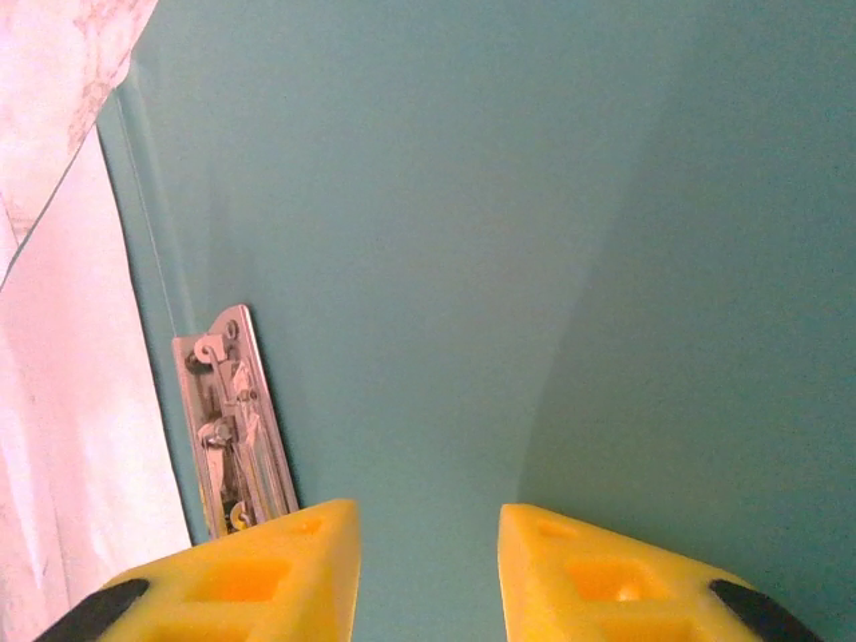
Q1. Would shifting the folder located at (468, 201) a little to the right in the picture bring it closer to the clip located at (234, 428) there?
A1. No.

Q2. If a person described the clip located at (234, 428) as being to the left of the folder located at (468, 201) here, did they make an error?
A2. No.

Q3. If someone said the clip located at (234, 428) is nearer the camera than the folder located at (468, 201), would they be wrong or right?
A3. Wrong.

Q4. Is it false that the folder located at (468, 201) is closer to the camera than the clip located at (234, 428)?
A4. No.

